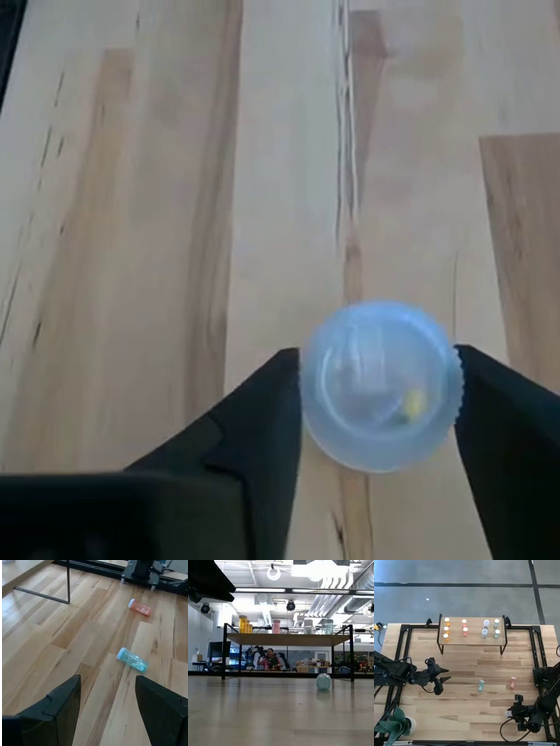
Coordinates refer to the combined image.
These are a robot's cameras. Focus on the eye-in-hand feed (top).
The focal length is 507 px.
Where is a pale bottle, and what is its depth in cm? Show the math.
Location: (380, 388)
Edges: (381, 301), (381, 472)
Apparent size = 472 − 301 = 171 px
Real size ≈ 3.2 cm
Depth = focal length × real size / apparent size = 507 × 3.2 / 171 = 9.5 cm
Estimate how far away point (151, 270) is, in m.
0.171
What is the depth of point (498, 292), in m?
0.162
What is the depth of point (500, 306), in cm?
16.0
